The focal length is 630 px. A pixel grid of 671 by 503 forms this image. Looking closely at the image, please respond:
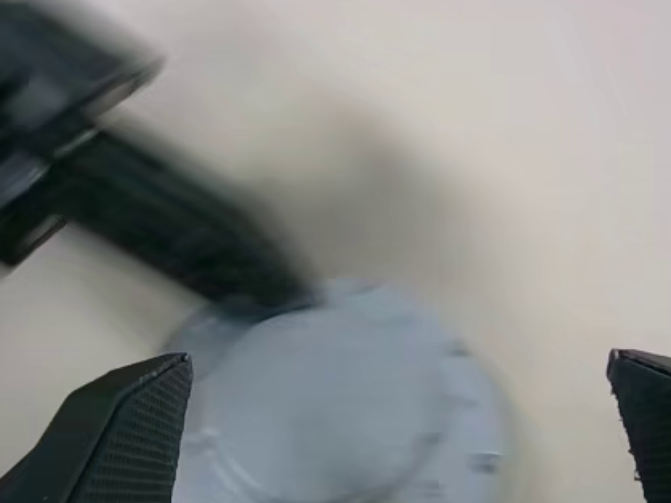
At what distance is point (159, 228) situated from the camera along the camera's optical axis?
0.515 ft

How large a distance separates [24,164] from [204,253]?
0.047m

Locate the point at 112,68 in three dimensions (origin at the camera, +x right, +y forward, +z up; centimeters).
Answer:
(-4.9, 14.3, 4.0)

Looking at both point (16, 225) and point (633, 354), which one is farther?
point (16, 225)

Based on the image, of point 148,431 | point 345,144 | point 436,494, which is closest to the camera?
point 148,431

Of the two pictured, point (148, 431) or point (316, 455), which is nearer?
point (148, 431)

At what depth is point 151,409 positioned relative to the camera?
0.080 m

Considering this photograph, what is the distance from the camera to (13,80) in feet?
0.427

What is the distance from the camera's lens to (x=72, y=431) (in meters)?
0.070

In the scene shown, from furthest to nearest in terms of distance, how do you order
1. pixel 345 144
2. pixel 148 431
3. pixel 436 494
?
pixel 345 144
pixel 436 494
pixel 148 431

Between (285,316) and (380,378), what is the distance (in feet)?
0.102

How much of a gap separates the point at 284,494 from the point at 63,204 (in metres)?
0.087

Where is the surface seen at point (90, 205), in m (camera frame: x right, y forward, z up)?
(-0.058, 0.150, 0.011)

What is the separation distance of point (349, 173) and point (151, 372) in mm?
176

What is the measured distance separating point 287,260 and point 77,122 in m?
0.064

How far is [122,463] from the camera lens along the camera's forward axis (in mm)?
69

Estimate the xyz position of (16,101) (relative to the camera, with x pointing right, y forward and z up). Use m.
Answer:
(-0.065, 0.131, 0.030)

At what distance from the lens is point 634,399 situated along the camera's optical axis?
3.66 inches

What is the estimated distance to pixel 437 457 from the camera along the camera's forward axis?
15.3cm

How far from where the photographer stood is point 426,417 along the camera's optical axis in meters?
0.158

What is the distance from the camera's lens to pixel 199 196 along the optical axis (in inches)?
6.31

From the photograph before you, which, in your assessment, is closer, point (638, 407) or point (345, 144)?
point (638, 407)

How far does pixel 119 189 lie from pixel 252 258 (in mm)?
37
